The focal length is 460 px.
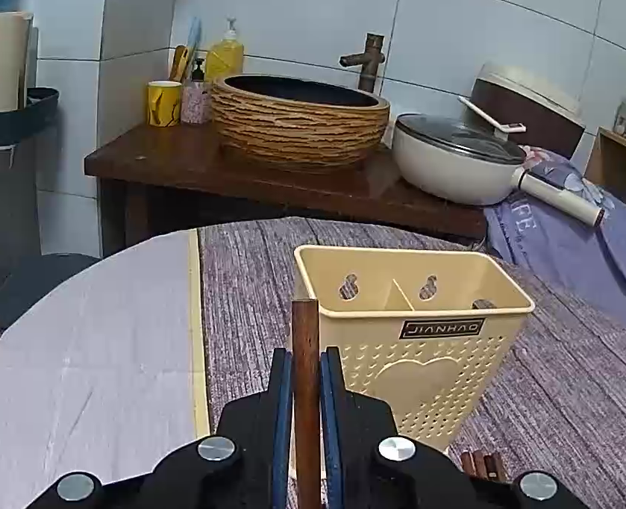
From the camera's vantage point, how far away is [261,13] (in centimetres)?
107.2

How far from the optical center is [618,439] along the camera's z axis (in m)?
0.353

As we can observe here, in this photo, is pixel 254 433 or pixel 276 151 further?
pixel 276 151

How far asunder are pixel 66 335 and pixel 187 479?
1.232ft

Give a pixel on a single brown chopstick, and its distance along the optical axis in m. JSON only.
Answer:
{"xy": [305, 336], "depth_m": 0.115}

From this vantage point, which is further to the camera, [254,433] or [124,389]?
[124,389]

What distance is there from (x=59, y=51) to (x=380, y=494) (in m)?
0.973

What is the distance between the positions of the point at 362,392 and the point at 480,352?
7.6cm

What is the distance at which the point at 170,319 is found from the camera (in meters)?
0.426

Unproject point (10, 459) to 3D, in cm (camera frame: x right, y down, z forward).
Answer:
(-21.5, 14.8, 25.1)

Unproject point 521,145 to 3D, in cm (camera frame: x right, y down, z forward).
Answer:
(48.0, -24.8, 95.4)

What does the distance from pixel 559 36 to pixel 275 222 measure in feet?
3.335

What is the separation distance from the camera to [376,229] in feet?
2.251

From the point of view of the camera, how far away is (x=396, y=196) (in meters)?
0.847

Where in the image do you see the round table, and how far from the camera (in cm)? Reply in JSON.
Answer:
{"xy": [72, 375], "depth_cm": 33.7}

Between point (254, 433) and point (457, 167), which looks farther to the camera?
point (457, 167)

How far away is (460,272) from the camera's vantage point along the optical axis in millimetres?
313

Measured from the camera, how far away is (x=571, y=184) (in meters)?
0.790

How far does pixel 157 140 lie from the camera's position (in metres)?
0.936
